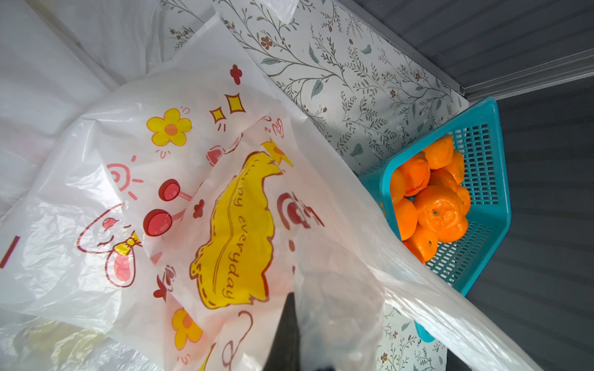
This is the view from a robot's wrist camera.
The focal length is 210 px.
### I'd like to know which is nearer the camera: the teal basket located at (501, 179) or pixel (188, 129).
pixel (188, 129)

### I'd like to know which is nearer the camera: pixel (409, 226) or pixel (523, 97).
pixel (409, 226)

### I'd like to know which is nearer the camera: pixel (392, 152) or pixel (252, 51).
pixel (252, 51)

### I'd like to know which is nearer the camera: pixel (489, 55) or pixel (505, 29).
pixel (505, 29)

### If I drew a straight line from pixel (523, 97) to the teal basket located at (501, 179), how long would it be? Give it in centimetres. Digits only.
23.7

